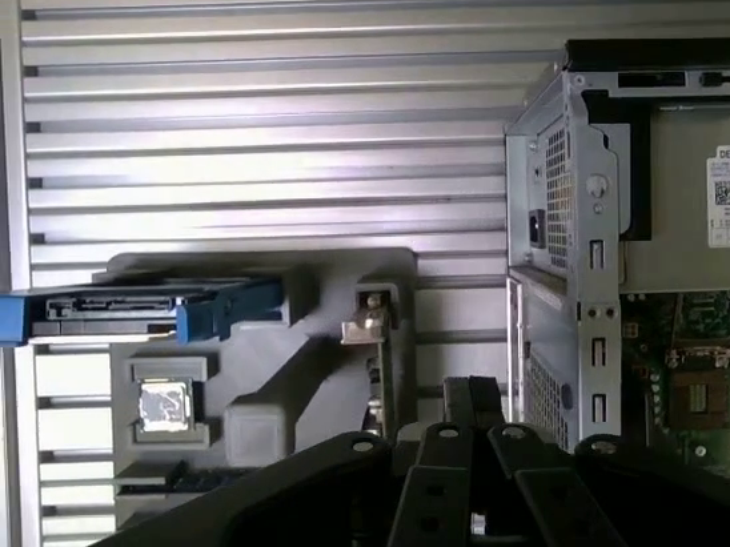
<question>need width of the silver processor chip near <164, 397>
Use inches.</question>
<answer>1.4</answer>
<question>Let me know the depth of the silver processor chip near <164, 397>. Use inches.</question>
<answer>14.1</answer>
